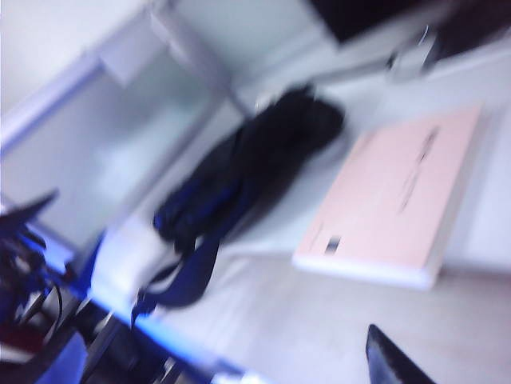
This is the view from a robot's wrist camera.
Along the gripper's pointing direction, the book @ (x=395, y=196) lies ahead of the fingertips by twenty-six centimetres.
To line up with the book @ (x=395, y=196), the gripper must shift right.
